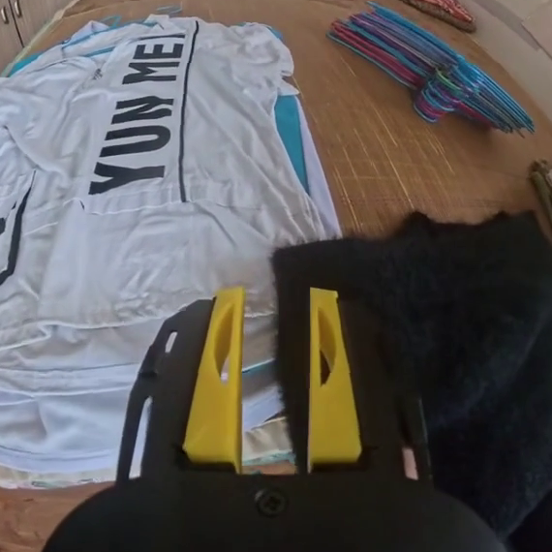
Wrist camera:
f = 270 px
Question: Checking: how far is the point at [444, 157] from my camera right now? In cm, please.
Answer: Approximately 39.7 cm.

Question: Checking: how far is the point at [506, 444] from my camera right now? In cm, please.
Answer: Approximately 18.5 cm.

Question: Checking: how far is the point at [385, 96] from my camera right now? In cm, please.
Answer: Approximately 42.9 cm.

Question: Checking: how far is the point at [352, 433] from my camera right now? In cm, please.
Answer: Approximately 6.2 cm.

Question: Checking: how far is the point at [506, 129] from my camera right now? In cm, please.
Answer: Approximately 45.4 cm.

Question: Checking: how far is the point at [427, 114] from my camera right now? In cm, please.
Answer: Approximately 42.2 cm.

